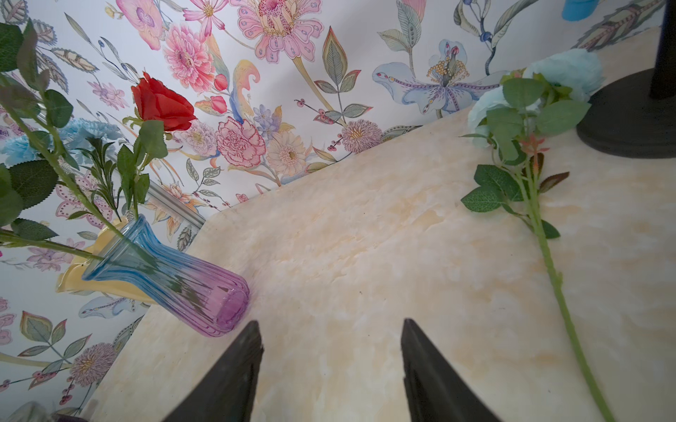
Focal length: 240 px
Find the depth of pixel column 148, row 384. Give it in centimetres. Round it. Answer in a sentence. In this image, the depth of pixel column 148, row 384 is roughly 47 centimetres.
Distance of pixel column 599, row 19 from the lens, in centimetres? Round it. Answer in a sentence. The range from the camera to pixel column 599, row 19 is 31 centimetres.
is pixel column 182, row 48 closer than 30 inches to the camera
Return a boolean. true
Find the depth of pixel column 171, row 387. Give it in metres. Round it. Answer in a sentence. Relative to the camera, pixel column 171, row 387 sits at a depth of 0.42 metres.
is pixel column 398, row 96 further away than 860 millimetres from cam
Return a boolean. false
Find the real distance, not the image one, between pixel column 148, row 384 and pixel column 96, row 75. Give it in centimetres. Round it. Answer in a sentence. Going straight from pixel column 148, row 384 to pixel column 96, row 75 covers 65 centimetres.
